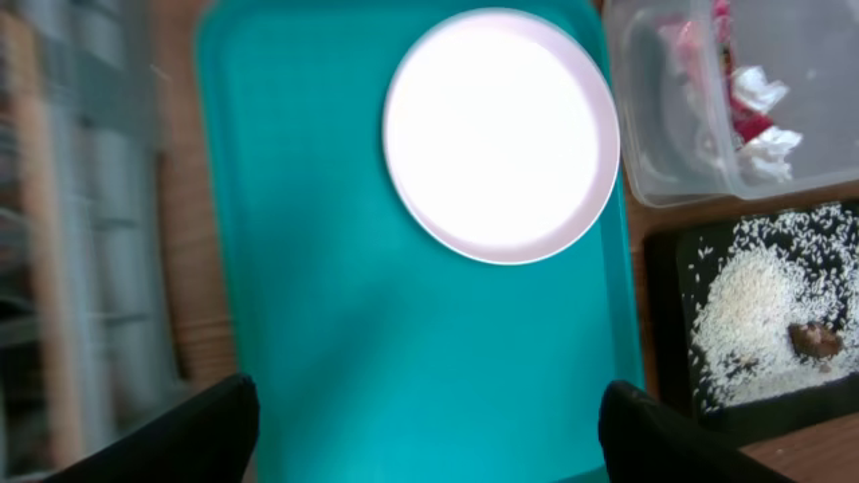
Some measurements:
The pink plate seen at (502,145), relative to the gripper: left side or right side? -> right
At what distance from the camera does the pink plate appear? -> roughly 335mm
